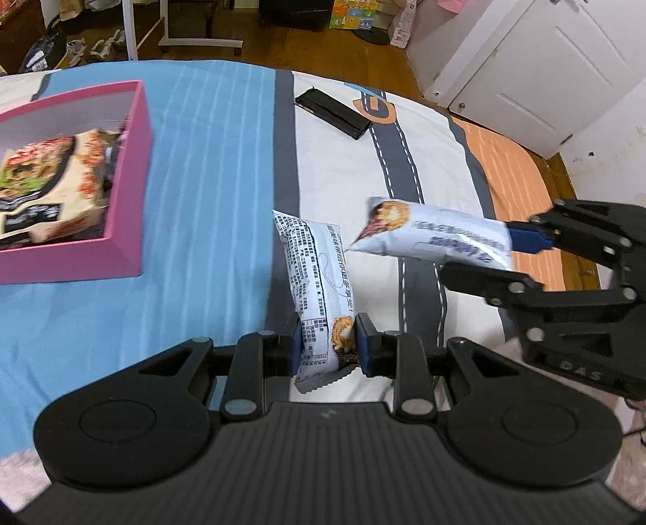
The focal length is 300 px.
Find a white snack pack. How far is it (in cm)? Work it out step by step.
Pixel: (319, 282)
Opposite edges: (308, 220), (329, 383)
Apparent size = √((329 − 308)² + (383 − 220)²) = 164 px
Real size ≈ 8.8 cm
Distance = focal length × real size / apparent size = 300 × 8.8 / 164 = 16.1 cm
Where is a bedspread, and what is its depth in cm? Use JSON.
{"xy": [202, 242], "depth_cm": 32.2}
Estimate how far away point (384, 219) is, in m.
0.16
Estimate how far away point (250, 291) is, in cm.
31.7
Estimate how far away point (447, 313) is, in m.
0.36
